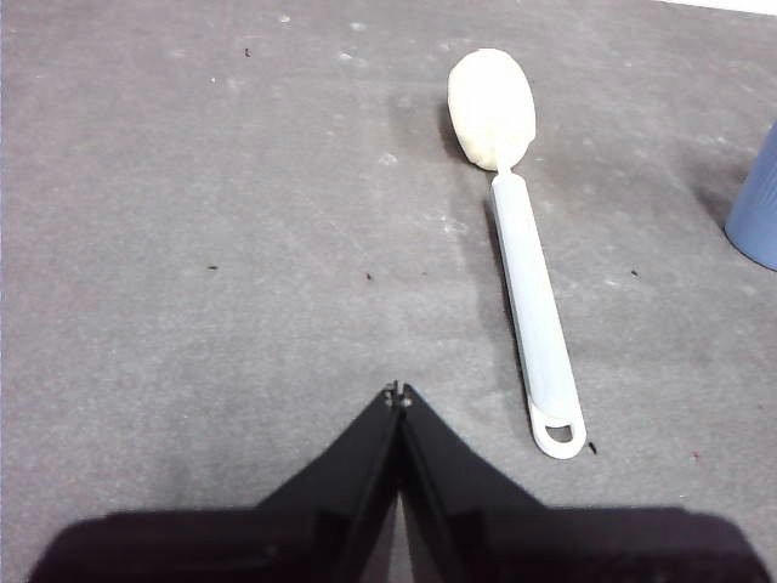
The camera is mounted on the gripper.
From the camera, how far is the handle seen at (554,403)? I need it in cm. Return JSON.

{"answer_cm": 21.9}

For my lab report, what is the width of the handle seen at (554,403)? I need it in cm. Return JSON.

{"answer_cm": 1.9}

